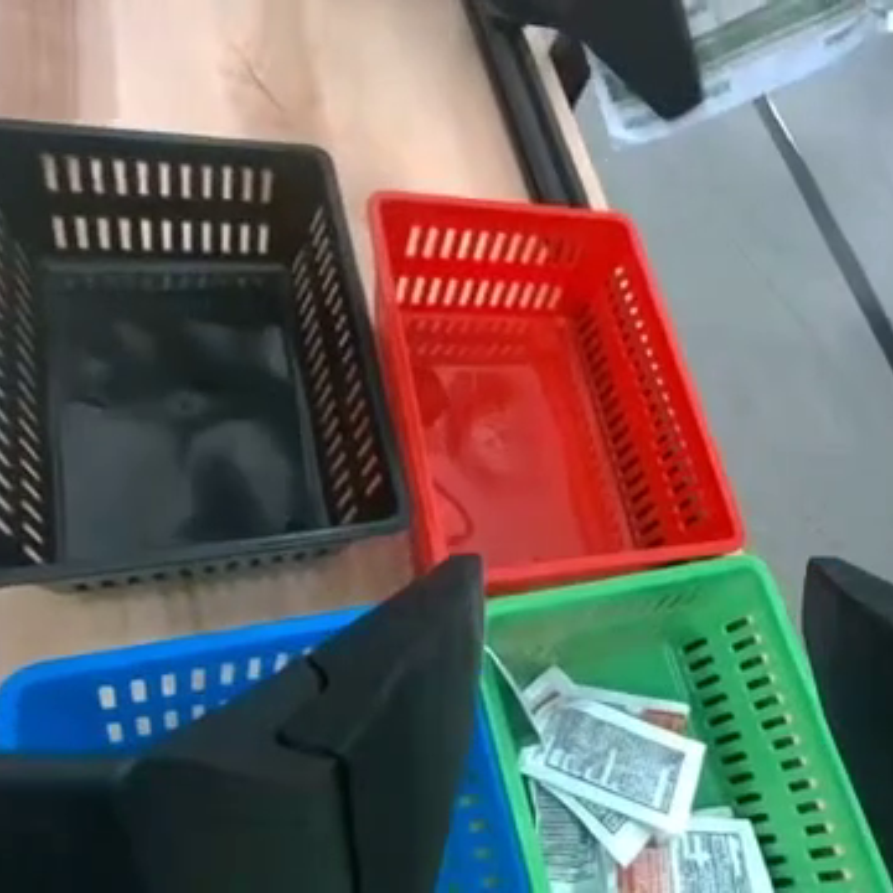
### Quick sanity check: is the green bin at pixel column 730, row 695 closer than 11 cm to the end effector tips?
no

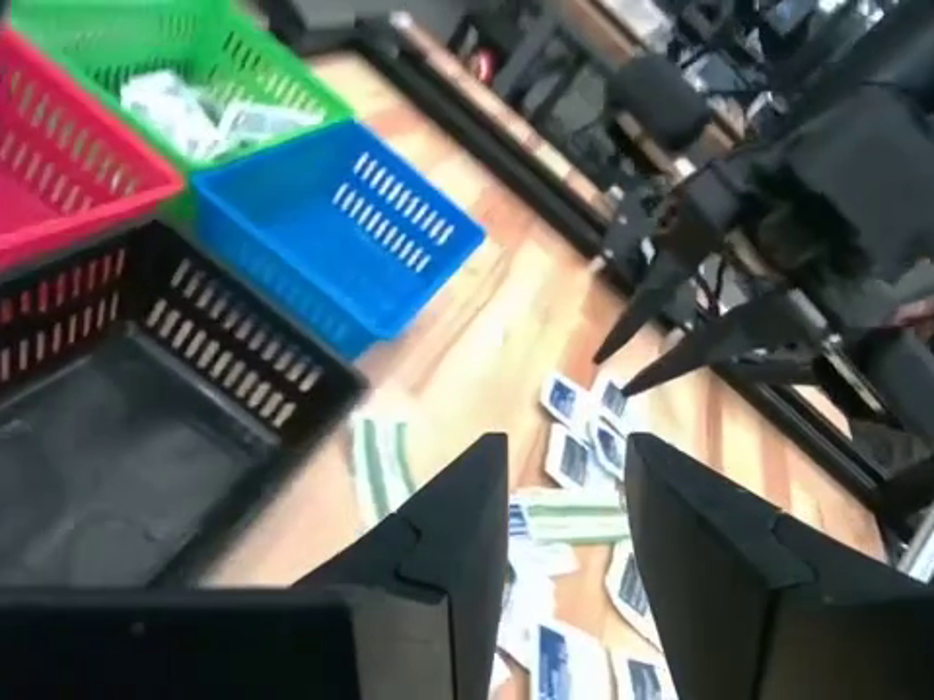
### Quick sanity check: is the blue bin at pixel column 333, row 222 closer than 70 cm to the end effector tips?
yes

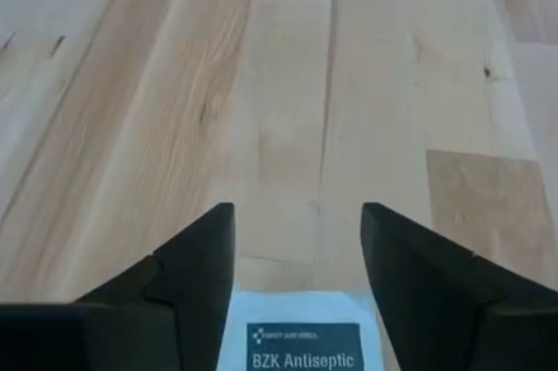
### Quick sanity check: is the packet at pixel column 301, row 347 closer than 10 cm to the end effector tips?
yes

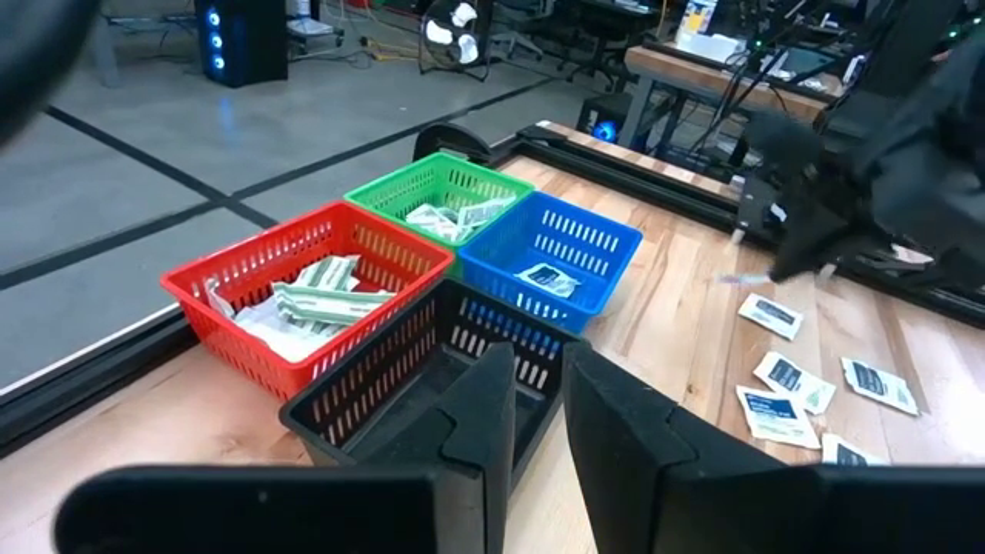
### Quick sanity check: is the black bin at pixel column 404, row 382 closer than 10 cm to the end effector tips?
no

